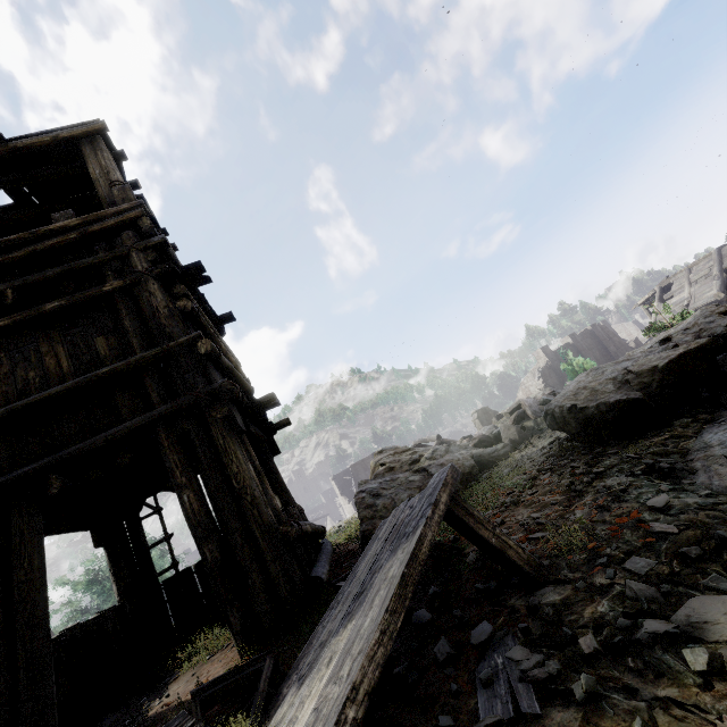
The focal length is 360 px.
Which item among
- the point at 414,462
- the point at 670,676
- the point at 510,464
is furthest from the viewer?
the point at 414,462

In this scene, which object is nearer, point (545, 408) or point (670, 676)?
point (670, 676)

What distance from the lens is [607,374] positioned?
5027 mm

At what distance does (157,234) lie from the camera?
5.89 m

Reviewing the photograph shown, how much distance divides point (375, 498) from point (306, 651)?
3516 mm

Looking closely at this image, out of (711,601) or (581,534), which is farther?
(581,534)

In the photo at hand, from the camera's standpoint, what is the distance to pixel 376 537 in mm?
3344

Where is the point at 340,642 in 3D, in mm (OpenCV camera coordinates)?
(-132, 1578, 2057)

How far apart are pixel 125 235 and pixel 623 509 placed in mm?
7101

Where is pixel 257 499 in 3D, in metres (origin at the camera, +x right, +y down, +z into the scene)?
(-1.32, 1.68, 4.51)

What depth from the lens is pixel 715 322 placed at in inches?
203

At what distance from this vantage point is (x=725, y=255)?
27078 millimetres

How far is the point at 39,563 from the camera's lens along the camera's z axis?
4.18 meters

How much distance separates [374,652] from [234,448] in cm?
350

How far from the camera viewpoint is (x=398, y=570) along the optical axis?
1.99m

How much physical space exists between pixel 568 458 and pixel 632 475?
1520mm

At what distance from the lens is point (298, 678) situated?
2.30 metres

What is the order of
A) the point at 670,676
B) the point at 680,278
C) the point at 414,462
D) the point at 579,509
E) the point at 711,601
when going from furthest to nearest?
the point at 680,278
the point at 414,462
the point at 579,509
the point at 711,601
the point at 670,676

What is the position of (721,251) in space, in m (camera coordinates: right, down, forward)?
(27.25, -8.51, 27.64)

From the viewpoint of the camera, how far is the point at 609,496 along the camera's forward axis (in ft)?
9.98

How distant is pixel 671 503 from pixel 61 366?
269 inches

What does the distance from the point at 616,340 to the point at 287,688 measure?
53.1m

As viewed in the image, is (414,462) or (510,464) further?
(414,462)
